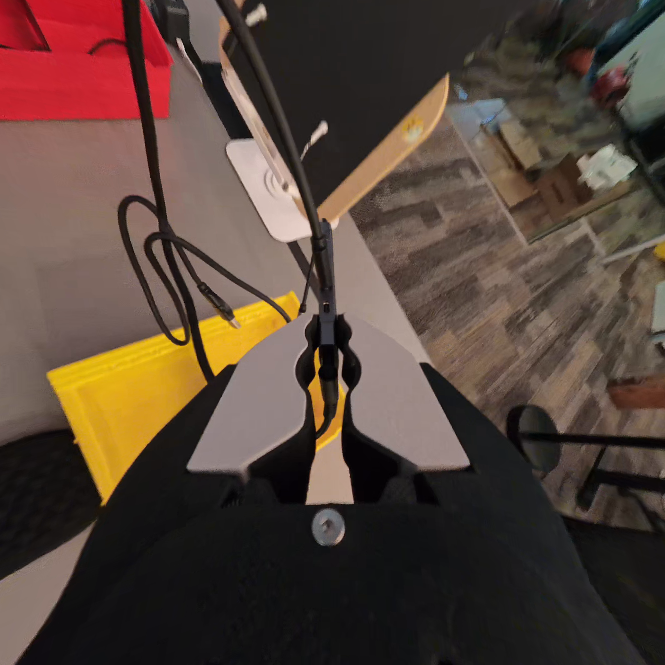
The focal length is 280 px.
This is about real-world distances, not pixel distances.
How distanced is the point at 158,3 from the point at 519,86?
4390 mm

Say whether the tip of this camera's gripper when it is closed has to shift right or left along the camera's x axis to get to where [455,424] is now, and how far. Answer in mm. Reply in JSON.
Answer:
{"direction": "right", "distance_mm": 34}

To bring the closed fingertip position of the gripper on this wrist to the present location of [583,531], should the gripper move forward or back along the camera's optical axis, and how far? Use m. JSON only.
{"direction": "forward", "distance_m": 0.620}

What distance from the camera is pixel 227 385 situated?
87 millimetres

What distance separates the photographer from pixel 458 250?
1.937 m

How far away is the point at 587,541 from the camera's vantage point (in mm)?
761

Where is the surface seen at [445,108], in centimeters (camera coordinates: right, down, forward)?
(97.8, -193.3, 240.5)

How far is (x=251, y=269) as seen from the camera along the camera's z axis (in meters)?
0.498

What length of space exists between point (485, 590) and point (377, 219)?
1809mm

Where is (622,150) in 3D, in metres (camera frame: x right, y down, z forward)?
(4.505, -2.836, 4.338)

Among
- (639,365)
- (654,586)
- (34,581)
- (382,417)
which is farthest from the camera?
(639,365)

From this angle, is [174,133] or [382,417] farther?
[174,133]

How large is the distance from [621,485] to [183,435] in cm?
259.2

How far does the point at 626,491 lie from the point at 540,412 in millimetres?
967

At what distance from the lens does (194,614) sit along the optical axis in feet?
0.133

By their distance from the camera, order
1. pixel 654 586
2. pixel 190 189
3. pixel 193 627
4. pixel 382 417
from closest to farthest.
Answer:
pixel 193 627, pixel 382 417, pixel 190 189, pixel 654 586

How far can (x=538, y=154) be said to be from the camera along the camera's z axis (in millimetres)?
2802

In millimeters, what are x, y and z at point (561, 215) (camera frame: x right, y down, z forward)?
(2163, -1109, 2638)

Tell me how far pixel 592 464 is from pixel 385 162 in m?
2.570

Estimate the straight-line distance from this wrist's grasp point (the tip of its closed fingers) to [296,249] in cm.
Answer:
43.7

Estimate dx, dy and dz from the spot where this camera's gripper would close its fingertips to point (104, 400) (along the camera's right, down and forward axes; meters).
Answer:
(-0.294, 0.095, 0.217)

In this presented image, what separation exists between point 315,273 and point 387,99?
11.62 inches

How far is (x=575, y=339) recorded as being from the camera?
7.408 feet

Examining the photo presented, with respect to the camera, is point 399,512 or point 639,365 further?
point 639,365

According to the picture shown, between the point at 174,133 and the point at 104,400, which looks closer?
the point at 104,400

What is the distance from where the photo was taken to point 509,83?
124.50 inches

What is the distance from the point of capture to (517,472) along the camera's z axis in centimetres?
6.3
